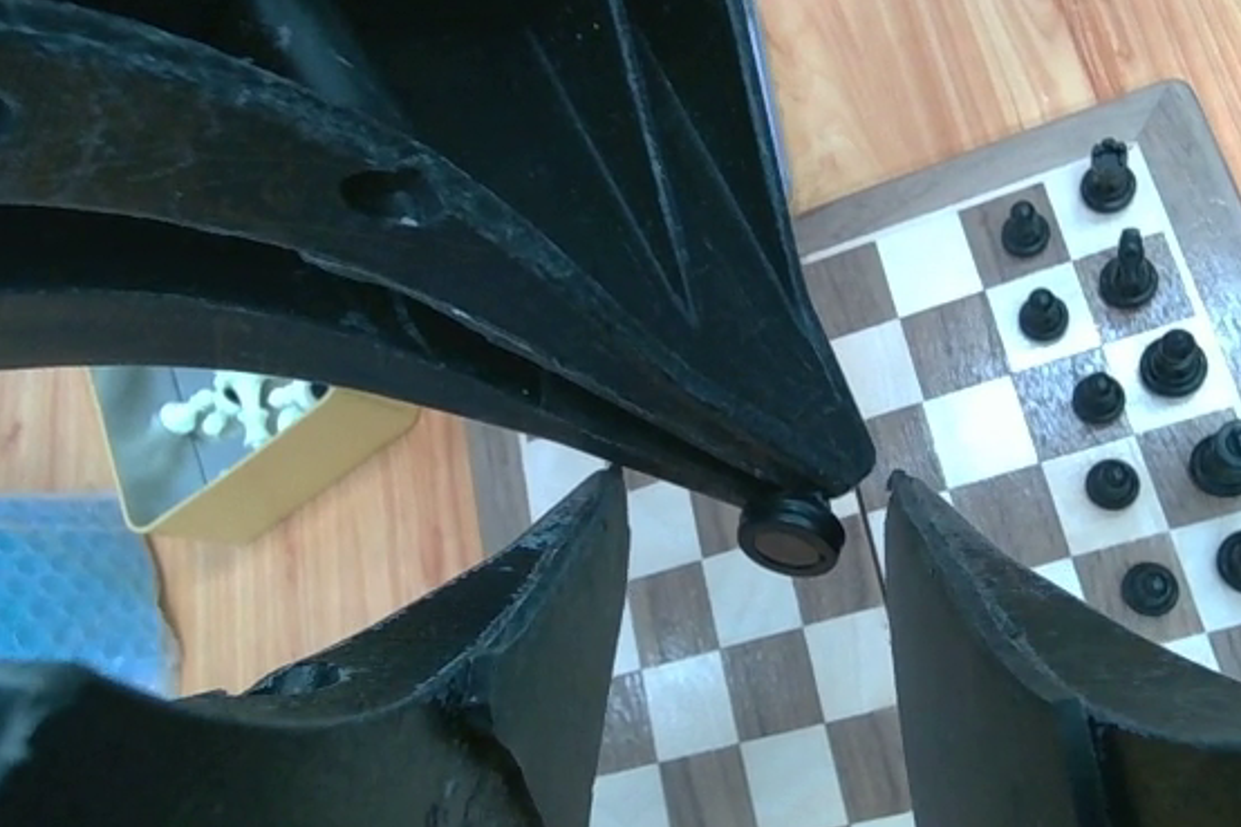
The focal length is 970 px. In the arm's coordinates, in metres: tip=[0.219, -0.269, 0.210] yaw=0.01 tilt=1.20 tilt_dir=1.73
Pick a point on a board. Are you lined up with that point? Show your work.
Board: at (751, 814)
Going straight down, the gripper lands at: (756, 494)
Offset right in the picture ~ -0.069 m
Offset up in the picture ~ -0.071 m
Picture right, in the arm's axes = (cos(yaw), sin(yaw)) = (cos(0.01), sin(0.01)) = (1.000, 0.010)
Picture up, in the arm's axes = (-sin(yaw), cos(yaw)) = (-0.010, 1.000)
Move = offset right * picture right + offset up * picture up = -0.069 * (1.000, 0.010) + (-0.071) * (-0.010, 1.000) = (-0.068, -0.072) m
Target = tip + move = (0.219, -0.269) + (-0.068, -0.072) = (0.151, -0.341) m
Distance to move = sqrt((-0.068)**2 + (-0.072)**2) = 0.099 m
Lined up (within 0.02 m)? 0.099 >= 0.02, so no
